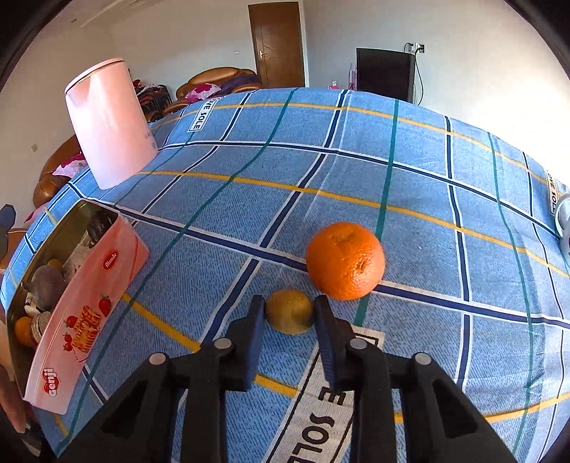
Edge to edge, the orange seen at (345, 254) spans 1.7 in.
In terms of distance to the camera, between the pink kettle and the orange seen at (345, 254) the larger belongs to the pink kettle.
